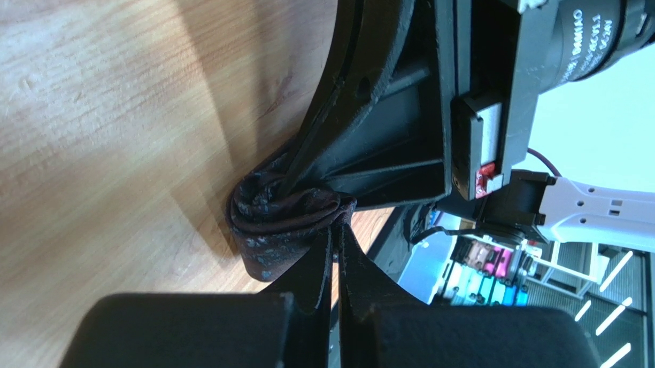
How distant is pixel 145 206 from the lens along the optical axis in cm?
11.6

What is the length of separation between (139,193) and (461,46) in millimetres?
108

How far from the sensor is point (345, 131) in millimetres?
119

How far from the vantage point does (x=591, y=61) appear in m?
0.111

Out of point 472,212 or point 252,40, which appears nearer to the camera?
point 252,40

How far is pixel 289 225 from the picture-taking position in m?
0.135

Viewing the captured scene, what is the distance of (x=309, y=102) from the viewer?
7.07 inches

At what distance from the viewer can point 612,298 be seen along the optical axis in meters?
3.151

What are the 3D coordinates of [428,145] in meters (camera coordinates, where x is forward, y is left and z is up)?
(0.137, -0.040, 0.015)

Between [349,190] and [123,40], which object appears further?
[349,190]

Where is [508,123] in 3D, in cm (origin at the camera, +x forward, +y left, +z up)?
(11.0, -5.9, 2.0)

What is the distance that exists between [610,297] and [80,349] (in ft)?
13.979

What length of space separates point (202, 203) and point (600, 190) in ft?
1.281

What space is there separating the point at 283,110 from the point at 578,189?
34.8cm

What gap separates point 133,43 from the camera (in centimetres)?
9.8

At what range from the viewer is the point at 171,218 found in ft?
0.415

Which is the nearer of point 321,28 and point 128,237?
point 128,237

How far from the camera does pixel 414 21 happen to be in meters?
0.100

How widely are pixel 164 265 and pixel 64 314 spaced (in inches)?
1.29

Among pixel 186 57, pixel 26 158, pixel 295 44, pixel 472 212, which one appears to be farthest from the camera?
pixel 472 212

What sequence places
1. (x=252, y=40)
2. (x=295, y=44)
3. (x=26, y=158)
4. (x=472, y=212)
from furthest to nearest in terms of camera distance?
(x=472, y=212) → (x=295, y=44) → (x=252, y=40) → (x=26, y=158)

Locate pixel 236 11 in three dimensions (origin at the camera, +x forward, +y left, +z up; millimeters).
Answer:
(124, 32, 62)

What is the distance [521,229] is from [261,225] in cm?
36.1
